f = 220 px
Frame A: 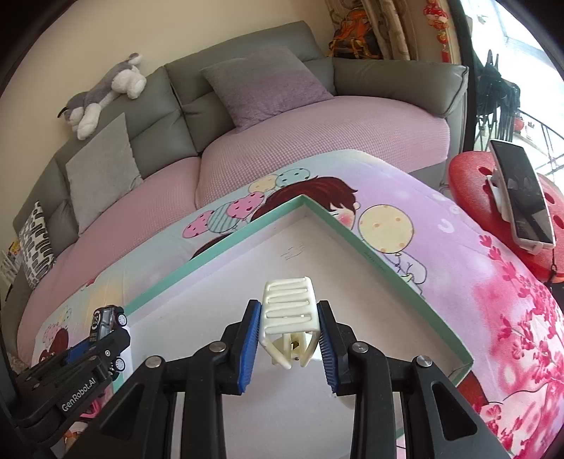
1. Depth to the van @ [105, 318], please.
5.3 inches
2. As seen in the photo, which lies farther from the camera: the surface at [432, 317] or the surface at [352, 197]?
The surface at [352, 197]
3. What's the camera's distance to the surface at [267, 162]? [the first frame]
17.1 inches
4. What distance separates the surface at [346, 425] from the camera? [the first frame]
4.4 inches
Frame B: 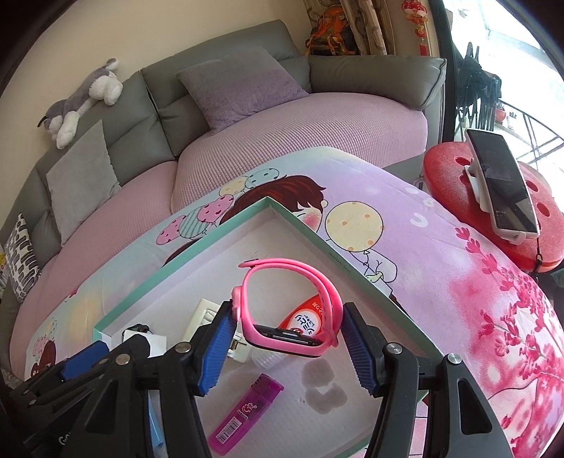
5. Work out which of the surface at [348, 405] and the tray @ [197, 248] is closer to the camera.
The surface at [348, 405]
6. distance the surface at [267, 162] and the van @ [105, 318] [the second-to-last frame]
16.0 inches
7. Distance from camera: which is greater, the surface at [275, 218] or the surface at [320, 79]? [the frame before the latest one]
The surface at [320, 79]
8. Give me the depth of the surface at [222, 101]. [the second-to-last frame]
25.9 inches
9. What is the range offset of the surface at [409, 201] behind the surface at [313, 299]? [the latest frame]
2.3 inches
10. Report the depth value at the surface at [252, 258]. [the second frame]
8.8 inches
